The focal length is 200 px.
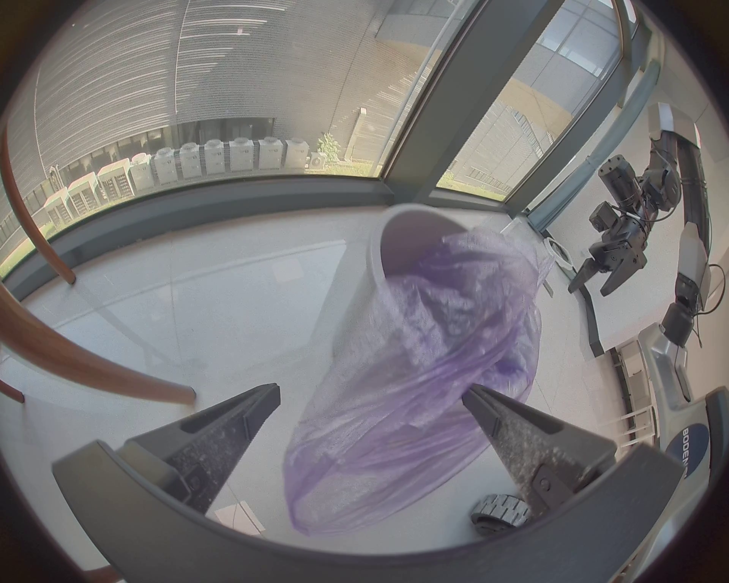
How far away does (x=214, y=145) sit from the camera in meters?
0.30

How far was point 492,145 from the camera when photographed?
70.0 cm

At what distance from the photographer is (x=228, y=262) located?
0.33 m

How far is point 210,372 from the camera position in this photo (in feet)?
0.77

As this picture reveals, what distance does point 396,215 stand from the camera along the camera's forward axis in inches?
7.61

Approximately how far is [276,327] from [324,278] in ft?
0.46

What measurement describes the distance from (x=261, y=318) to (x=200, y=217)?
0.27m

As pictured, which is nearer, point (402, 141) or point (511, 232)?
point (402, 141)

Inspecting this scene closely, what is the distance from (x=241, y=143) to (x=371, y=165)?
0.38m

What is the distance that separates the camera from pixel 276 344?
29.8 centimetres

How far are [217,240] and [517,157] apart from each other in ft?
4.94

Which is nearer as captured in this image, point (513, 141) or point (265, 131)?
point (265, 131)

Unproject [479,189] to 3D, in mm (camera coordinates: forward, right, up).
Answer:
(1016, 706, 621)

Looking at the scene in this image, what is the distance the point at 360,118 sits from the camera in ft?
1.37

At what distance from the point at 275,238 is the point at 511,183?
1.59 m

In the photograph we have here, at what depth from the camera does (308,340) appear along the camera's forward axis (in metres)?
0.32

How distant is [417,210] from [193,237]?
0.43 metres

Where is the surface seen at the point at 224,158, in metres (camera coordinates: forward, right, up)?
(0.336, -0.317, 0.304)

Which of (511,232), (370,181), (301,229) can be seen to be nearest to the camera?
(301,229)

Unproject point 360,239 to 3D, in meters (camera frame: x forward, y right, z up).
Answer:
(0.501, -0.009, 0.135)

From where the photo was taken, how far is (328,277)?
1.326 ft

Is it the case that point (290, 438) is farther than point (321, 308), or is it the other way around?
point (321, 308)

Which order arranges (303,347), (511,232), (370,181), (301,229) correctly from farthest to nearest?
(511,232) > (370,181) > (301,229) > (303,347)
